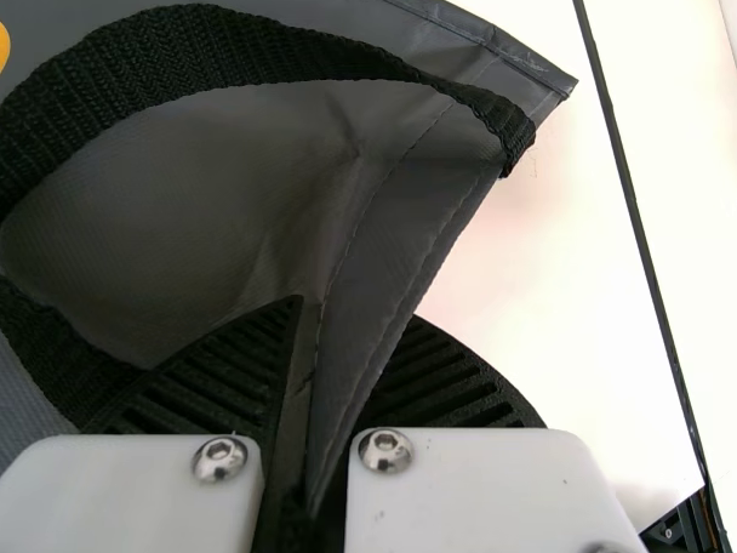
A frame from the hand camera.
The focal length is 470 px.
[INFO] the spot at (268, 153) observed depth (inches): 9.0
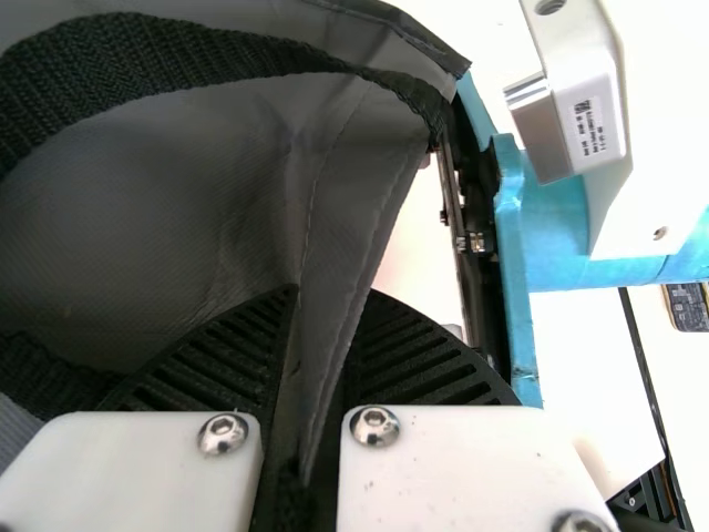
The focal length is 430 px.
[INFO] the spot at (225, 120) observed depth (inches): 7.7
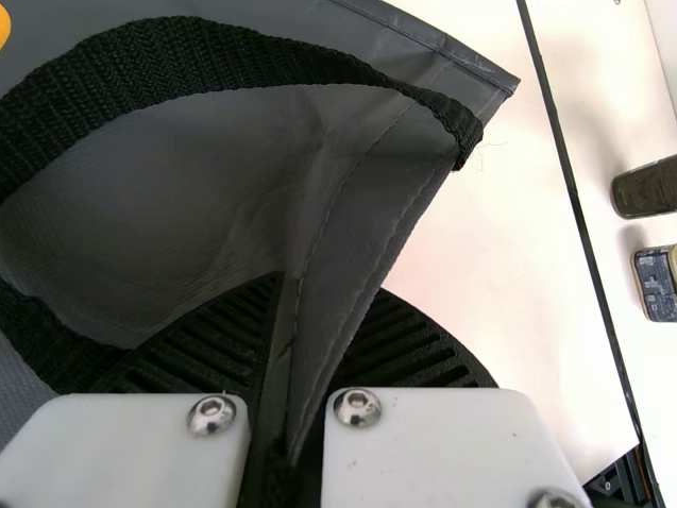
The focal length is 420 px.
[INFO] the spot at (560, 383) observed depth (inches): 17.1
